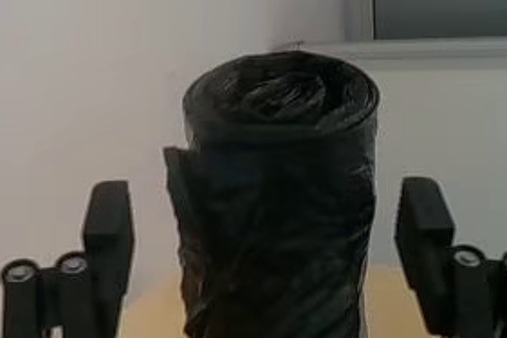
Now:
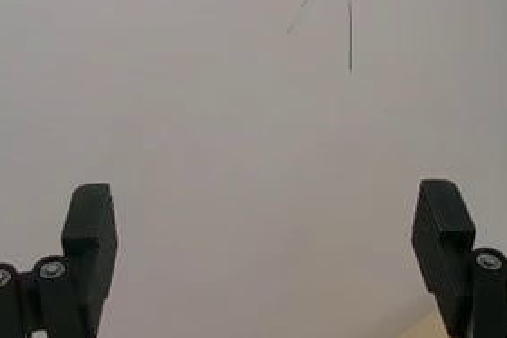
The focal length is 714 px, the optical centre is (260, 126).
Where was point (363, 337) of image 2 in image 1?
out of view
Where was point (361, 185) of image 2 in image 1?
[14, 171]
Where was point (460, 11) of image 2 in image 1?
out of view
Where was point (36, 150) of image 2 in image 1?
out of view
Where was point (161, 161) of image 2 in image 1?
out of view
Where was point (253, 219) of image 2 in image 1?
out of view
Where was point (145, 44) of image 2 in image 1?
out of view
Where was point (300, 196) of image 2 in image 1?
out of view
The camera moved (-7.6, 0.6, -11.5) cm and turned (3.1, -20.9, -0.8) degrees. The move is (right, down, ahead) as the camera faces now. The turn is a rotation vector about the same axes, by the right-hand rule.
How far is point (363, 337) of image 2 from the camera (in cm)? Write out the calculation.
In image 1: out of view, so can't triangulate
Depth by eye ≈ 66.4 cm
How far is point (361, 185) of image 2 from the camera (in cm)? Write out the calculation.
In image 1: (14, 171)
Lens distortion: small
Without the rotation = (14, 171) rotated by (-3.1, 20.9, 0.8) degrees = (282, 205)
Parallax in x = 282 - 361 = -79 px
Pixels from centre = 282 - 260 = 22 px
Depth = (focal length * move right - pixels from centre * move ahead) / parallax = (714 * (-7.6) - 22 * (-11.5)) / (-79) = (-5426.4 - (-253)) / (-79) = -5173.4 / (-79) = 65.5 cm
